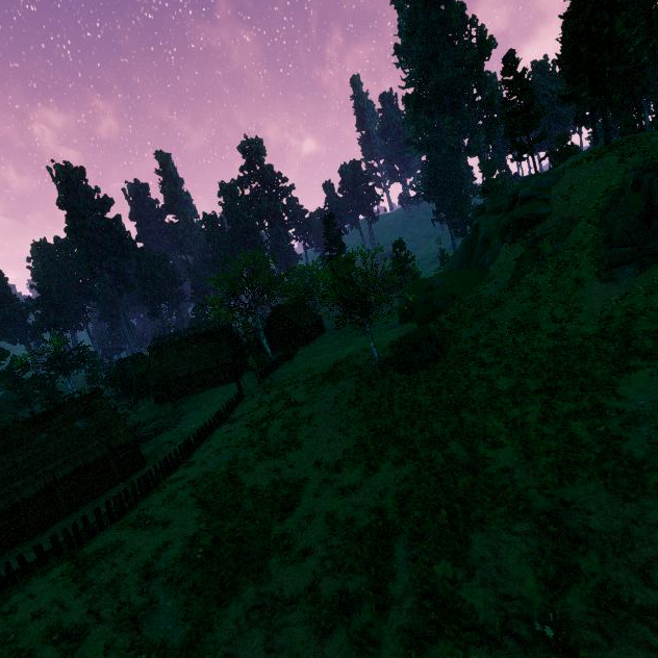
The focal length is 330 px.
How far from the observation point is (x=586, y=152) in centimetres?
3034

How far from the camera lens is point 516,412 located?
1555 cm

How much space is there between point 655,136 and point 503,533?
31487 millimetres

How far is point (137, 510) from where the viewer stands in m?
19.6

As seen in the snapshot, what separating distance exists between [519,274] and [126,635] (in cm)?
3217

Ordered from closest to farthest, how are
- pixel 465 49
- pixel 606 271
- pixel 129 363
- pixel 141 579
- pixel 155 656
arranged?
pixel 155 656
pixel 141 579
pixel 606 271
pixel 129 363
pixel 465 49

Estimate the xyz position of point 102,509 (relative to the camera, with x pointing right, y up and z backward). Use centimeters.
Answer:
(-1740, -1391, -2564)

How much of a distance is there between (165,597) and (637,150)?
37868mm

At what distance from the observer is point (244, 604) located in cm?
1238

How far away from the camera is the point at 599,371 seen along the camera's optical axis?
15.3 metres

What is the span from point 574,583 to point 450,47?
304 ft

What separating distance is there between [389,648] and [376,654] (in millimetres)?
403

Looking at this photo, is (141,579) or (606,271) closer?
(141,579)

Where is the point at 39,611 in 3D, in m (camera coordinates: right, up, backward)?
(-11.52, -11.25, -13.27)

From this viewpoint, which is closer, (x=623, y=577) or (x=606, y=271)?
(x=623, y=577)

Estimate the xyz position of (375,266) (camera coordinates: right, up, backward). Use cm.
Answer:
(356, 482, -2560)

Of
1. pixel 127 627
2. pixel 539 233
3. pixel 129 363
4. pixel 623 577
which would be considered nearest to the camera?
pixel 623 577

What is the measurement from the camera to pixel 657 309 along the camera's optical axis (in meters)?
16.4

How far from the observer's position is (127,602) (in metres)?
13.0

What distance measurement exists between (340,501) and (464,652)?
8164mm

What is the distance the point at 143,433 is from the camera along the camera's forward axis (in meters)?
42.0

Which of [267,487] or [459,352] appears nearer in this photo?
[267,487]

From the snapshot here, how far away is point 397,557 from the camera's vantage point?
1171 cm
